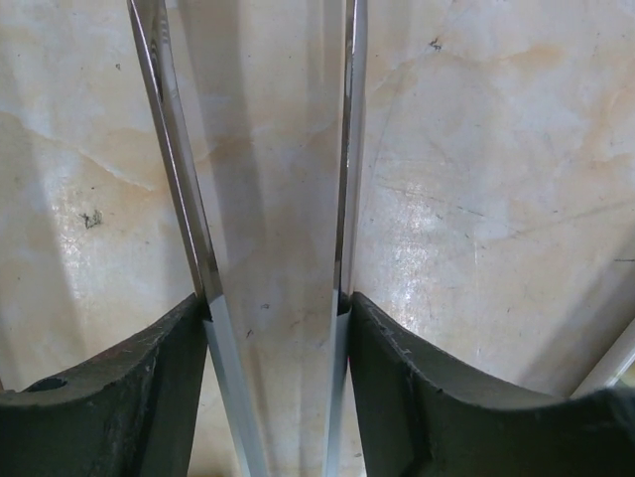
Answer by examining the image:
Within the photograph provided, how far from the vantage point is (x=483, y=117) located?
0.141 m

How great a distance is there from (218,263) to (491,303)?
0.097 metres

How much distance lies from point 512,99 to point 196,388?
133mm

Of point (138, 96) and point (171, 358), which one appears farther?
point (138, 96)

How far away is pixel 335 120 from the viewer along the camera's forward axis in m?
0.138

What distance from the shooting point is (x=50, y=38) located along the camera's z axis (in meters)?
0.127

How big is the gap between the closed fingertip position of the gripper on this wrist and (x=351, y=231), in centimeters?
3.5

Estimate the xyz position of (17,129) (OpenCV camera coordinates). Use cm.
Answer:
(-9.8, -3.5, 13.2)

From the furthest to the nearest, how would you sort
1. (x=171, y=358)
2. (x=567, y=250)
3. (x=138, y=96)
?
1. (x=567, y=250)
2. (x=138, y=96)
3. (x=171, y=358)

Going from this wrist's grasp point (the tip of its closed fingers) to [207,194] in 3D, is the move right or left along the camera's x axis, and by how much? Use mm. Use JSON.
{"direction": "left", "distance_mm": 23}

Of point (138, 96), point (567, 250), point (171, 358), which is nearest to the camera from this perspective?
point (171, 358)

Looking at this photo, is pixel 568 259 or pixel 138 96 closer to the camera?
pixel 138 96

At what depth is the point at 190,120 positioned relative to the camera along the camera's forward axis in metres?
0.135

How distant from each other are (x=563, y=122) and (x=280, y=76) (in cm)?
9.2

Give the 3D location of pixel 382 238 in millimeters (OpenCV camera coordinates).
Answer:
(22, 0, 148)

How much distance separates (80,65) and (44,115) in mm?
20

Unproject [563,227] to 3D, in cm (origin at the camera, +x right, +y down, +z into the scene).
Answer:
(8.3, -0.4, 15.1)

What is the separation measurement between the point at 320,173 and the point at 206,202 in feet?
0.128

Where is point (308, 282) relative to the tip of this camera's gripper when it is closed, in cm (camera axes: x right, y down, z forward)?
(1.0, -0.6, 0.2)

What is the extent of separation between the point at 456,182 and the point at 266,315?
3.12 inches

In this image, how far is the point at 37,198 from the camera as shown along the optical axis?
0.138 metres

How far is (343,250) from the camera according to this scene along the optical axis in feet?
0.487

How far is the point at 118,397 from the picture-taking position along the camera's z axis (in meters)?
0.066

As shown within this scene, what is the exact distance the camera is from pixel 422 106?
0.456 feet

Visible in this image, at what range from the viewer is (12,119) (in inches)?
5.18

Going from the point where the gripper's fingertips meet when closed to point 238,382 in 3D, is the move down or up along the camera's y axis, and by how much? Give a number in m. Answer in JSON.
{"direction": "down", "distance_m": 0.031}
